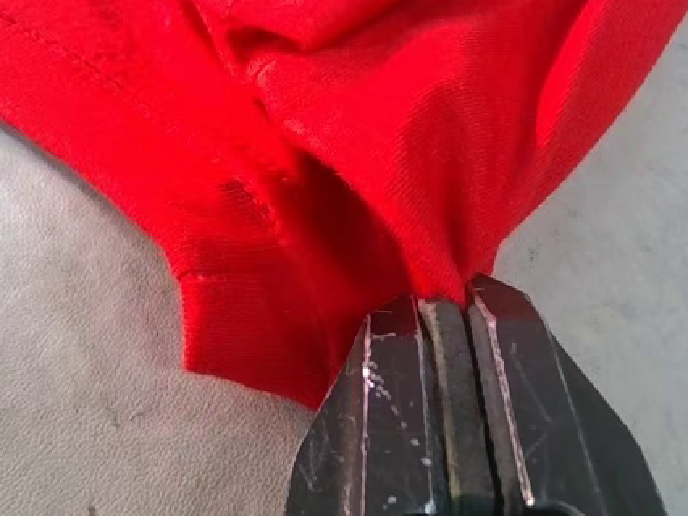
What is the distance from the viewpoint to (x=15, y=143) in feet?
0.374

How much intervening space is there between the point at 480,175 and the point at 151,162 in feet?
0.166

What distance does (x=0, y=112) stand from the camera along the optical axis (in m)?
0.106

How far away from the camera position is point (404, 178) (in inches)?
3.35

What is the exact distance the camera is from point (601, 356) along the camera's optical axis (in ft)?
0.367

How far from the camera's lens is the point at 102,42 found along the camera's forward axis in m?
0.110

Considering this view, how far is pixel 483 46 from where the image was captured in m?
0.100

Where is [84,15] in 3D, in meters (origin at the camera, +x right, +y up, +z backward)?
(-0.044, 0.041, -0.111)

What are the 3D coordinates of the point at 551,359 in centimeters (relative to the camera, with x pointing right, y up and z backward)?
(2.3, -1.1, -6.8)

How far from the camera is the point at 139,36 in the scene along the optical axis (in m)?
0.111

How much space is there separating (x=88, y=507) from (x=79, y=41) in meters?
0.074

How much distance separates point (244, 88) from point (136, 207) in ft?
0.083

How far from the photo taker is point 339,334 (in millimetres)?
91

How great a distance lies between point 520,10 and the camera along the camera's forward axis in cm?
10.7

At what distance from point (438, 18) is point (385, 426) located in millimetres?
71

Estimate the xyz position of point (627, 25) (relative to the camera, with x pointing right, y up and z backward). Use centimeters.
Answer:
(5.0, 4.1, -11.0)

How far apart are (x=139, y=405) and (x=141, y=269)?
0.076 ft

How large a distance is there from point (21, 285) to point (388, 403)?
69 millimetres
